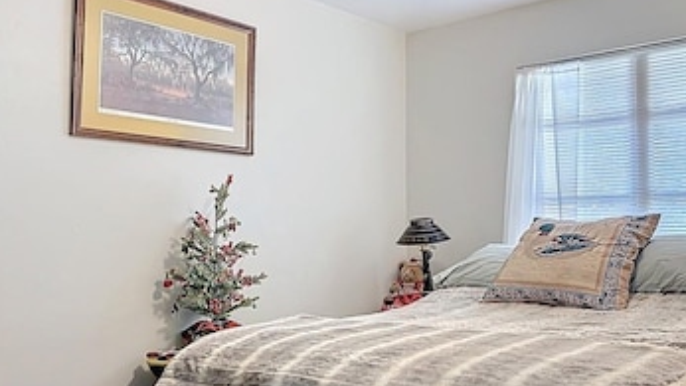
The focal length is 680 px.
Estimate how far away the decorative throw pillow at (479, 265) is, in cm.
338.5
